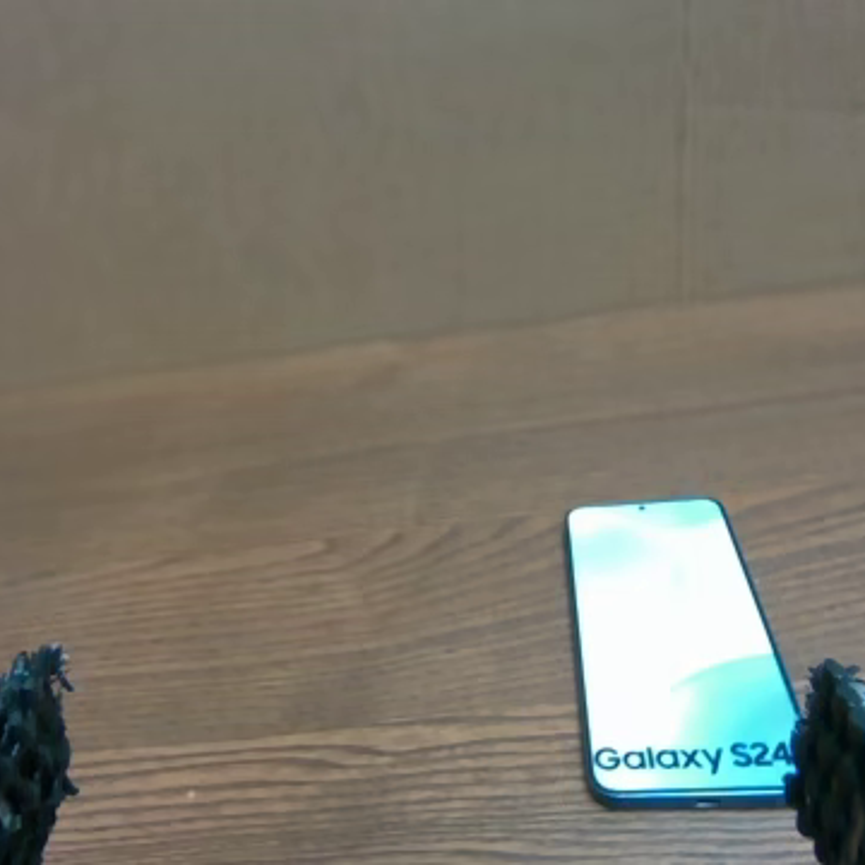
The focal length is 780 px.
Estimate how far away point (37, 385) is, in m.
0.623
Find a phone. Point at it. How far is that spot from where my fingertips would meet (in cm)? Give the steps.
Where the fingertips would meet: pixel (434, 710), depth ≈ 9.5 cm
Phone: pixel (688, 705), depth ≈ 27.9 cm
Ahead = object depth - fingertip depth = 27.9 - 9.5 = 18.4 cm
Right of the fingertips ≈ 8.9 cm
Down from the fingertips ≈ 6.3 cm
Straight-line distance = sqrt(ahead^2 + right^2 + down^2) = sqrt(18.4^2 + 8.9^2 + 6.3^2) = 21.4 cm
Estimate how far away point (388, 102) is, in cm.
52.7
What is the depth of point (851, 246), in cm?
58.2
